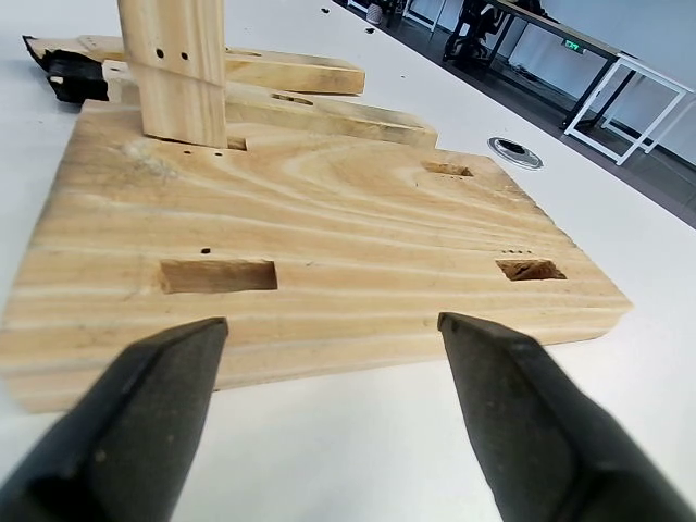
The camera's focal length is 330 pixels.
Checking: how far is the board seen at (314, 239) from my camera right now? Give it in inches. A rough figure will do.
6
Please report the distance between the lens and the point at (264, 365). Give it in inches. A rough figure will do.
5
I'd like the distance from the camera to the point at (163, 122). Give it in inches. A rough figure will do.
6
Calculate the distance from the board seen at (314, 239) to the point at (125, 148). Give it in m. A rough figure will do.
0.10
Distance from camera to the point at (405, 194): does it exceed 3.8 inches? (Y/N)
Y.
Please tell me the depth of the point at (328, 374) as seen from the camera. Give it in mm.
138
